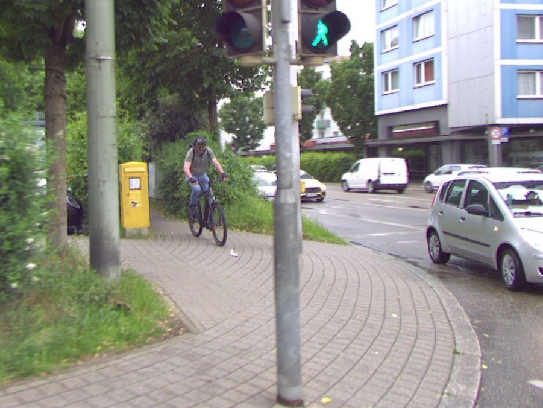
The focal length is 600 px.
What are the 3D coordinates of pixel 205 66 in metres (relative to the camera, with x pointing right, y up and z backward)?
(-1.66, 3.34, -15.00)

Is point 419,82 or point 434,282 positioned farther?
point 419,82

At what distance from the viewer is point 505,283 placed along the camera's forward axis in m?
9.32

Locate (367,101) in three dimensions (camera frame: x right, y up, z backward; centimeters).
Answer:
(679, 729, -4561)

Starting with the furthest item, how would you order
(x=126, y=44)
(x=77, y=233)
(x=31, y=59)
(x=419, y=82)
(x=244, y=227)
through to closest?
(x=419, y=82) → (x=244, y=227) → (x=77, y=233) → (x=31, y=59) → (x=126, y=44)

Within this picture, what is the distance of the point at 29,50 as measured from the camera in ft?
22.4

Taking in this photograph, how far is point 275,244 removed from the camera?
11299 millimetres

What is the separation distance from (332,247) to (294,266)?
319 cm

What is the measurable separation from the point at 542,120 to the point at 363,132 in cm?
1347

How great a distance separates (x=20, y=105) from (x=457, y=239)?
26.5ft

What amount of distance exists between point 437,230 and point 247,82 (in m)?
6.76

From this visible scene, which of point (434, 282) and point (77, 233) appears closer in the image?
point (434, 282)

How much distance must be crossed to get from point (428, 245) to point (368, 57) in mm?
32587

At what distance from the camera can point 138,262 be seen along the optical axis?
26.7ft

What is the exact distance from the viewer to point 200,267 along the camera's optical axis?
8044 millimetres

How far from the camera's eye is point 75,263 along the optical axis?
267 inches

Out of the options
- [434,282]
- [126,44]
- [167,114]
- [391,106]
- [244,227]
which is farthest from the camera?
[391,106]

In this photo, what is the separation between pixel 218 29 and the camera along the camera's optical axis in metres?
3.62

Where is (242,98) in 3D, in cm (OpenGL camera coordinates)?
(-73, 249, -1468)

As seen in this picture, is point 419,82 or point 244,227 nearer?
point 244,227

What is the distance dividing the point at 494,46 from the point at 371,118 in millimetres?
13451

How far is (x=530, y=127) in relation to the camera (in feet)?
122

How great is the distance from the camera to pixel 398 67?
134 ft
